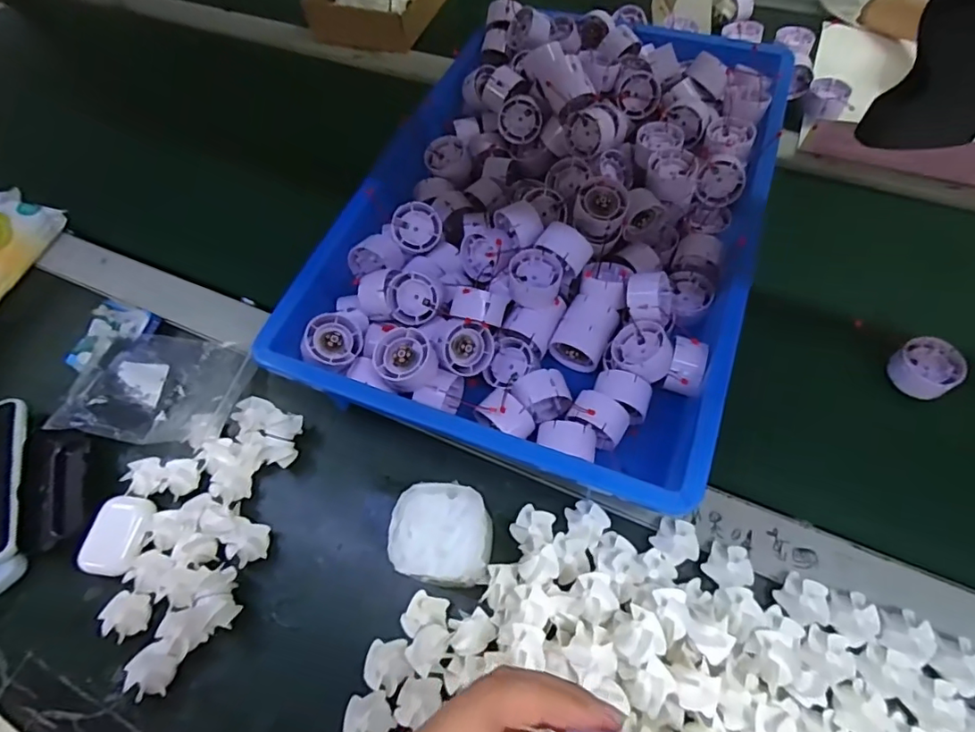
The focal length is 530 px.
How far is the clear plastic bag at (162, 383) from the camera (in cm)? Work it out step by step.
Endpoints: (44, 427), (255, 366)
True span ≈ 20.1 cm
Span in pixels = √((255 - 44)² + (427 - 366)²) = 220 px
Depth = focal length × true span / span in pixels = 530 × 20.1 / 220 = 48.4 cm
